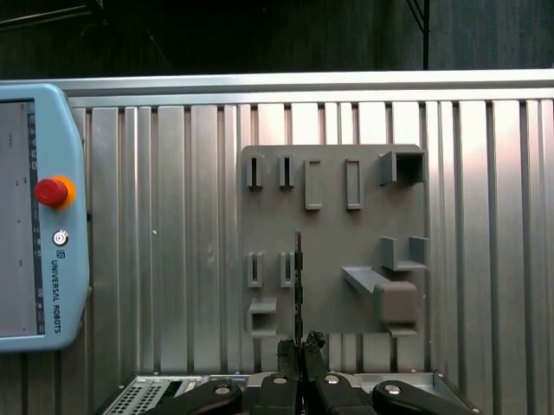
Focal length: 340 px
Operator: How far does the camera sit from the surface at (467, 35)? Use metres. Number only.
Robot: 1.24
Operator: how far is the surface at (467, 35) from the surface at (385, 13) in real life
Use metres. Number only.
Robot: 0.31
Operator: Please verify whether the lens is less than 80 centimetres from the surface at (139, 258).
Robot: yes
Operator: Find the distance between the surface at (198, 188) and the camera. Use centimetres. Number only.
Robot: 40
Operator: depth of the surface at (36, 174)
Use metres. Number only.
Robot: 0.37
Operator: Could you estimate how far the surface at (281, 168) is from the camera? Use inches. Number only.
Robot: 15
